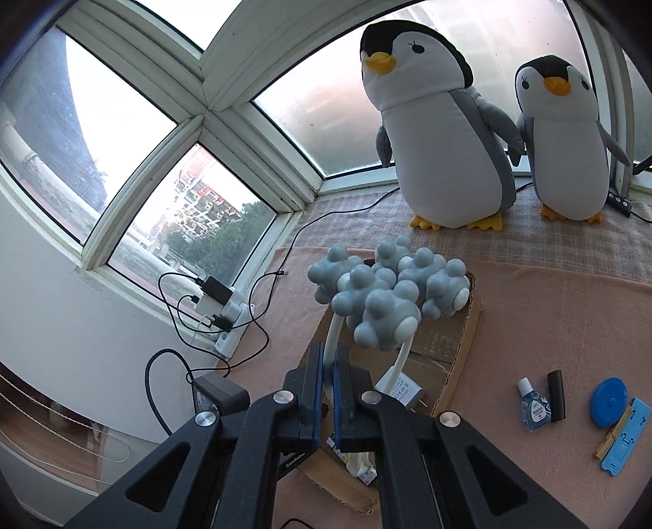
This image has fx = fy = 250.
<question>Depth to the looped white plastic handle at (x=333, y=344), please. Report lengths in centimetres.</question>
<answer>10.9</answer>
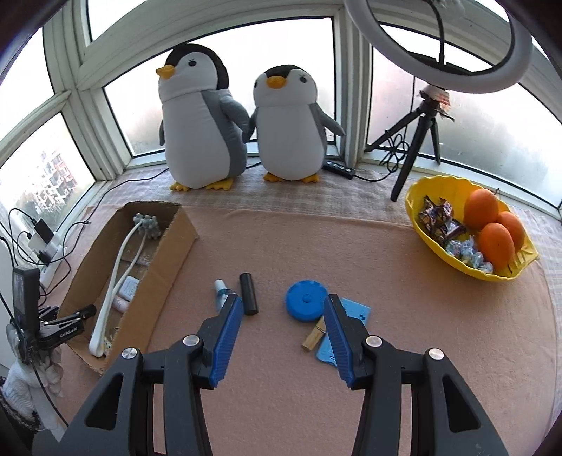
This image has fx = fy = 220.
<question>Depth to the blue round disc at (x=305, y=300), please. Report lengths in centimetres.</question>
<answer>23.8</answer>
